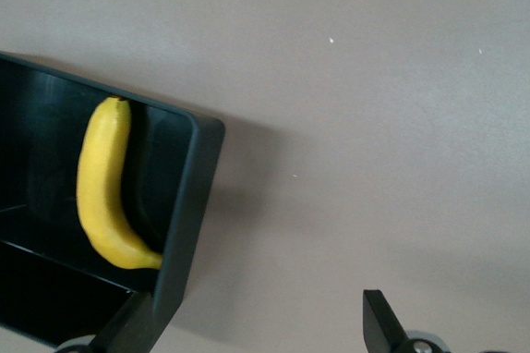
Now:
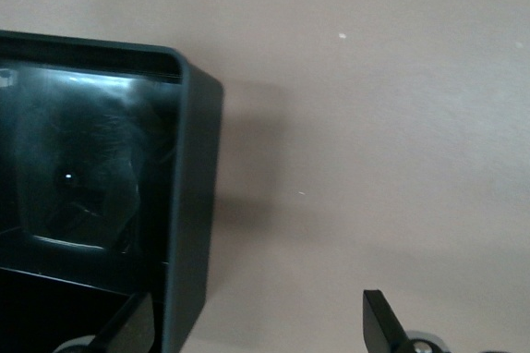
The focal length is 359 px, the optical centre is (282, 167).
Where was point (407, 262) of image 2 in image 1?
[385, 237]
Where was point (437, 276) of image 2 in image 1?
[410, 250]
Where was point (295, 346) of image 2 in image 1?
[286, 311]
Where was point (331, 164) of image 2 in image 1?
[320, 150]
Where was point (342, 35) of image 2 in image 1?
[331, 39]
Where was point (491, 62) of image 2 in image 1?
[457, 65]
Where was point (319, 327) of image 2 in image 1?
[307, 294]
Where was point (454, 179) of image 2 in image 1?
[426, 165]
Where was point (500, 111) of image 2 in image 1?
[465, 107]
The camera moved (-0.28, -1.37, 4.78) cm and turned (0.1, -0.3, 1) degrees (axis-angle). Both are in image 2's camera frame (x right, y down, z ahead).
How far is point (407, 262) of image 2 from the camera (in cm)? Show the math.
Match in image 1: (385, 237)
Lens distortion: small
With the camera's turn undone = (385, 237) rotated by (-0.1, 0.3, -1) degrees = (388, 236)
Parallax in y = 236 - 262 = -26 px
Pixels from centre = 236 - 167 = 69 px
Depth = (focal length * move down - pixels from centre * move ahead) / parallax = (359 * (-1.37) - 69 * 4.78) / (-26) = (-491.83 - 329.82) / (-26) = -821.65 / (-26) = 31.6 cm
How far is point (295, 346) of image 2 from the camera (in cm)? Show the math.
Match in image 1: (286, 311)
Lens distortion: small
With the camera's turn undone = (286, 311) rotated by (-0.1, 0.3, -1) degrees = (290, 312)
Parallax in y = 312 - 346 = -34 px
Pixels from centre = 312 - 167 = 145 px
Depth = (focal length * move down - pixels from centre * move ahead) / parallax = (359 * (-1.37) - 145 * 4.78) / (-34) = (-491.83 - 693.1) / (-34) = -1184.93 / (-34) = 34.9 cm
